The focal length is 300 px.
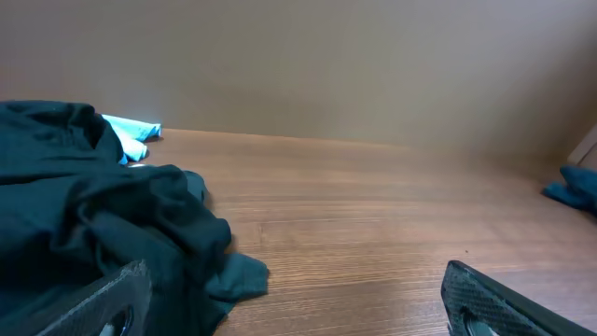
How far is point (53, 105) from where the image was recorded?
1.042 ft

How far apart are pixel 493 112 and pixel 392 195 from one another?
43.6cm

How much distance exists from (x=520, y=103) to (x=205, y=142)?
752mm

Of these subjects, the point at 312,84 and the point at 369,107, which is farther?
the point at 369,107

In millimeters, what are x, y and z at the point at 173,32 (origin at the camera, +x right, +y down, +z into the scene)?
(-208, -226, 498)

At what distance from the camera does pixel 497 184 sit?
63.1cm

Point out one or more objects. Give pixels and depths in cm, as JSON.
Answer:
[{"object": "black cloth", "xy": [103, 232], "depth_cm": 19.8}]

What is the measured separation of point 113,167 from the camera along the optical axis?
0.260m

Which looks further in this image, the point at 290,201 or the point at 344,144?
the point at 344,144

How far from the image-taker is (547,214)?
55.5 cm

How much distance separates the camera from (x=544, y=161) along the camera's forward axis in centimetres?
82.5

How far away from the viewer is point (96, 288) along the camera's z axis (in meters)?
0.073

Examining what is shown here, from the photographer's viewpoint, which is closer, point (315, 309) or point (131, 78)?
point (315, 309)

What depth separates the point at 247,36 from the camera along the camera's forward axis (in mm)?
526

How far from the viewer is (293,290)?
304 mm

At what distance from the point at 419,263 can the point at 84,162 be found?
1.217ft

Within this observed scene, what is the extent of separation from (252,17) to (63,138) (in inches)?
13.88

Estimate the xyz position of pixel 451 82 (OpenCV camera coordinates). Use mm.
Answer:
(338, -191, 667)
